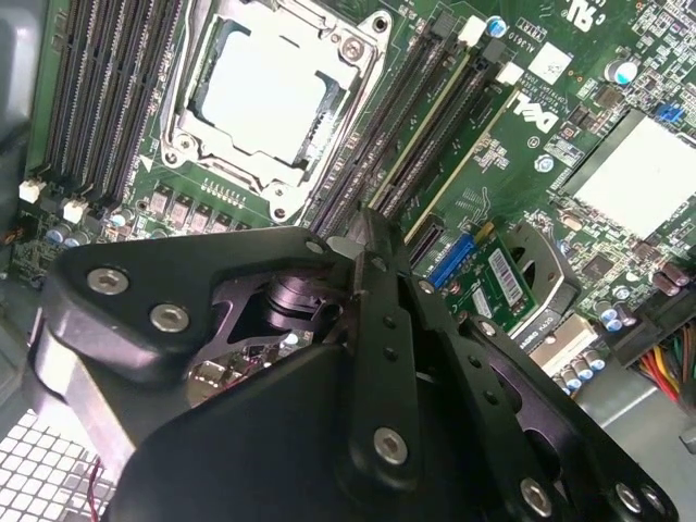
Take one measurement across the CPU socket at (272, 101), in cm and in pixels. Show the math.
Real span ≈ 7.8 cm
Endpoints: (172, 77), (354, 122)
Span in pixels = √((354 − 172)² + (122 − 77)²) = 187 px
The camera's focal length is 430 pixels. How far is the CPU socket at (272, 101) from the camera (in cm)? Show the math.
Distance = focal length × real span / span in pixels = 430 × 7.8 / 187 = 17.9 cm
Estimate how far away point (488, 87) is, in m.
0.17
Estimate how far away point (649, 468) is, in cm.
20.9
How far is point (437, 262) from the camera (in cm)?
22.2
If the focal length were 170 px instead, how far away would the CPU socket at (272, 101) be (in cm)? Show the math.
Distance = focal length × real span / span in pixels = 170 × 7.8 / 187 = 7.1 cm
